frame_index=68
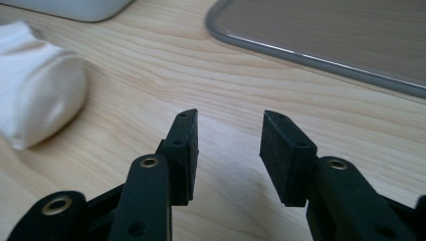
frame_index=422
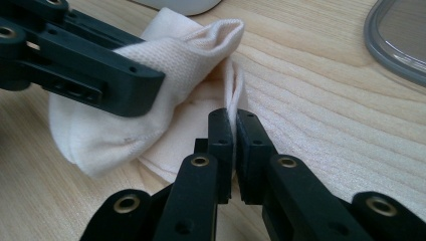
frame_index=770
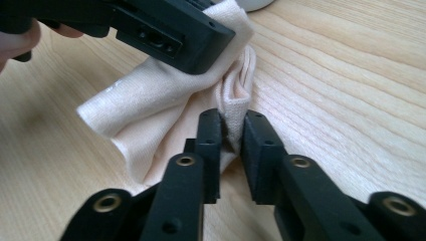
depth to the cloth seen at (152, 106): 8.0 cm.
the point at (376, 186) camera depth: 9.5 cm.
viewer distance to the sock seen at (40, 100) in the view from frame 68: 13.6 cm.
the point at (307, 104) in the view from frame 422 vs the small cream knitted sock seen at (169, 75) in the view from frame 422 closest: The small cream knitted sock seen at (169, 75) in the view from frame 422.
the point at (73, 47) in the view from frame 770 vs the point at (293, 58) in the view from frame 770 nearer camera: The point at (293, 58) in the view from frame 770.
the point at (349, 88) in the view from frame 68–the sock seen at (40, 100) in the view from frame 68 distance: 20.1 cm.
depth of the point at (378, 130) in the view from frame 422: 10.5 cm.
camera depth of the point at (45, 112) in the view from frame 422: 15.0 cm.
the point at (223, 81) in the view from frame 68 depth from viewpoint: 16.2 cm.
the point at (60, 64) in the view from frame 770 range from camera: 17.8 cm.
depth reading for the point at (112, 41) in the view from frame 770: 17.7 cm.
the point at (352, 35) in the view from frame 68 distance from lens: 17.6 cm.
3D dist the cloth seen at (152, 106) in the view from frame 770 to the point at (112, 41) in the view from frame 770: 12.9 cm.
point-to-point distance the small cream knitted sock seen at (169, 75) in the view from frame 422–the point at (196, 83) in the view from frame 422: 1.2 cm.
